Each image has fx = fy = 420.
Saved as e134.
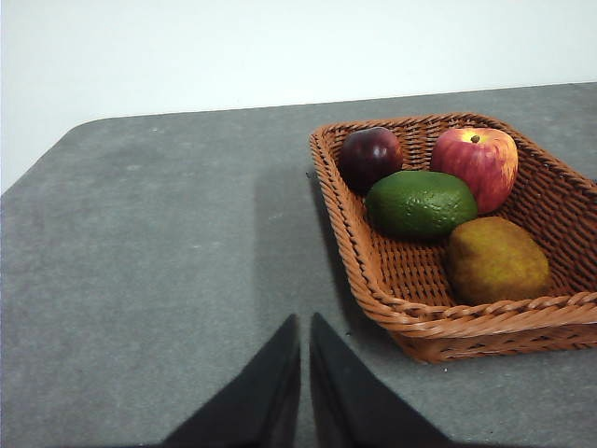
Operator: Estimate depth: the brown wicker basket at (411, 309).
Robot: Approximately 20.9 centimeters
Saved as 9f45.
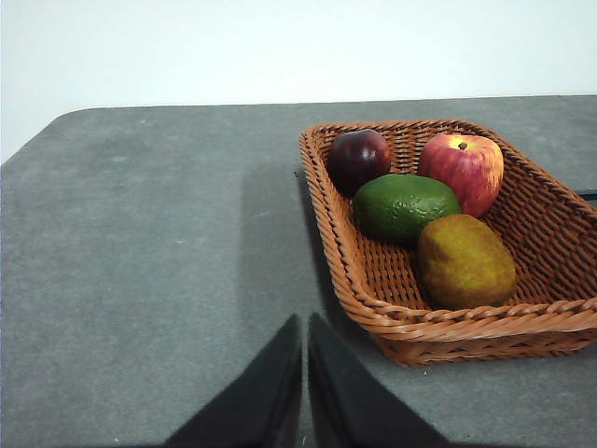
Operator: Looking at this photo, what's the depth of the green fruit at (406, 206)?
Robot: Approximately 31.4 centimeters
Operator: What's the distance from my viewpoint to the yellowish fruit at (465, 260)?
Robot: Approximately 26.1 centimeters
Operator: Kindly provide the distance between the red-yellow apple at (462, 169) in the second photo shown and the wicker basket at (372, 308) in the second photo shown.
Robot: Approximately 17.8 centimeters
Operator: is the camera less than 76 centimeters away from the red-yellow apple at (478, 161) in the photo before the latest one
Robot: Yes
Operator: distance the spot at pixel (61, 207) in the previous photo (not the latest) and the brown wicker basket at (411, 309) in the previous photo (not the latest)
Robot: Approximately 38.3 centimeters
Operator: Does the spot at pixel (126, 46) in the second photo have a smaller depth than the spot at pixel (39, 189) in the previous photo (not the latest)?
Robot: No
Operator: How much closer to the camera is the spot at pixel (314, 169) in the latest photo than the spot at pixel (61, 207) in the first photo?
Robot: 8.6 centimeters
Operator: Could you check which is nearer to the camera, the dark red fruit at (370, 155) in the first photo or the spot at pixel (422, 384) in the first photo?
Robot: The spot at pixel (422, 384) in the first photo
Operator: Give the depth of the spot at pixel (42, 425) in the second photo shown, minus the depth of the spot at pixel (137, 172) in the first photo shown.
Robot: -28.1 centimeters
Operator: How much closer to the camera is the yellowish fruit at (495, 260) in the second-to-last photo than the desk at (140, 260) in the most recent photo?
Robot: 8.8 centimeters
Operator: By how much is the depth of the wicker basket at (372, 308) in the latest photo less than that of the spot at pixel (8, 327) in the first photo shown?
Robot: 7.9 centimeters
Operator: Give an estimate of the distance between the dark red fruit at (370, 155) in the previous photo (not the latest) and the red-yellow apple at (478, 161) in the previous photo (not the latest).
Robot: Approximately 9.0 centimeters
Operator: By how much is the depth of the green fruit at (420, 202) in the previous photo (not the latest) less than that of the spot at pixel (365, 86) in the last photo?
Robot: 40.4 centimeters
